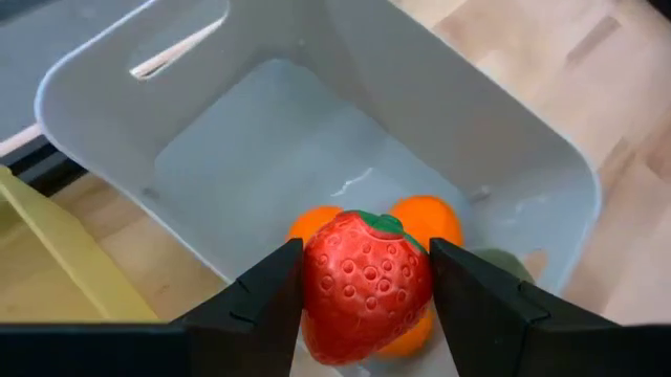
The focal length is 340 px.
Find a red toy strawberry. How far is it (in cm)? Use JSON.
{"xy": [367, 271], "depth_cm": 9.1}
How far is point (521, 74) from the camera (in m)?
0.263
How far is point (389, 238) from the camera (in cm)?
9.7
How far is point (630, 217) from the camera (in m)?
0.242
